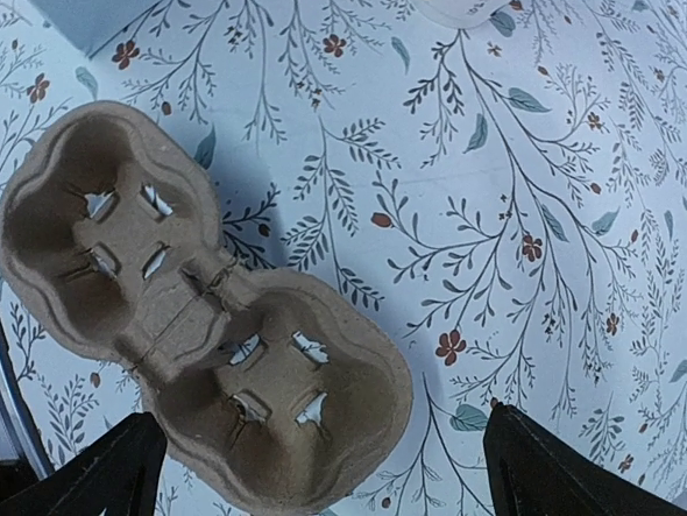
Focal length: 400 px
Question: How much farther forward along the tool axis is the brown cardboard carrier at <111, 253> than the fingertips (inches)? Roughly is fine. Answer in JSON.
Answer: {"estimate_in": 4}

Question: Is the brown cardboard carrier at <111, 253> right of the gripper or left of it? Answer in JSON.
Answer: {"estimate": "left"}

